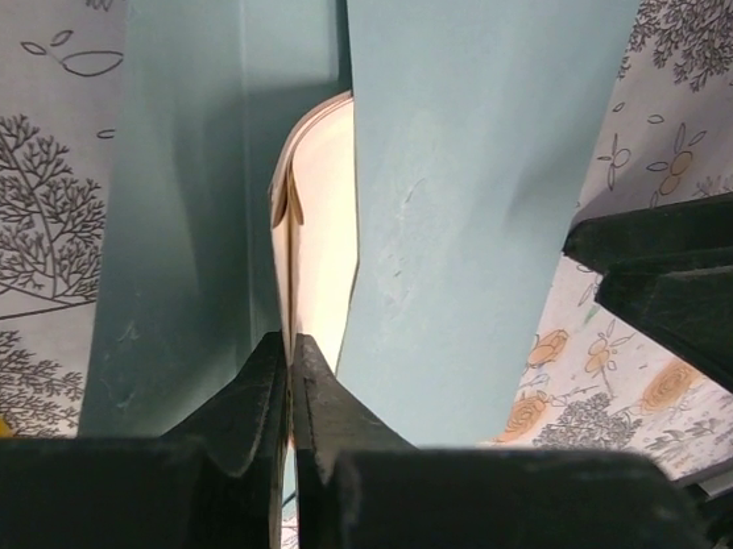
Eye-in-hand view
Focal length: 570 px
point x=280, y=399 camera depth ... 9.8 cm
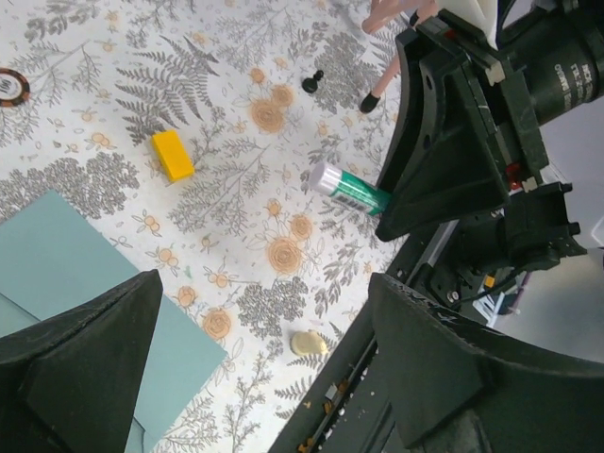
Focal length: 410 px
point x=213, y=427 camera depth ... 35.4 cm
